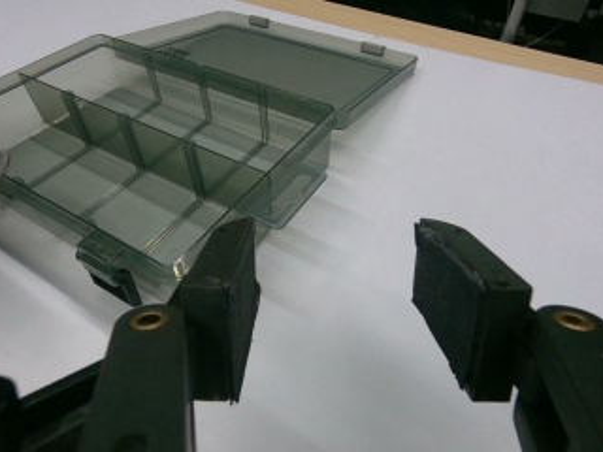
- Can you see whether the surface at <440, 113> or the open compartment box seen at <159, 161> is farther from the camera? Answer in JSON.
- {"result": "surface at <440, 113>"}
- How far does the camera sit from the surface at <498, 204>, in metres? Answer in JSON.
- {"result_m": 0.230}
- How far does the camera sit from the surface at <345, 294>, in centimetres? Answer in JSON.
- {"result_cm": 19.1}
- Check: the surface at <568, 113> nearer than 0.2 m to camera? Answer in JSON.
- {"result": false}
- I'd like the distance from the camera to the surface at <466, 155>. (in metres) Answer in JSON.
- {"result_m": 0.259}
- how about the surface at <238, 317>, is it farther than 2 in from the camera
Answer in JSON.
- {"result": true}
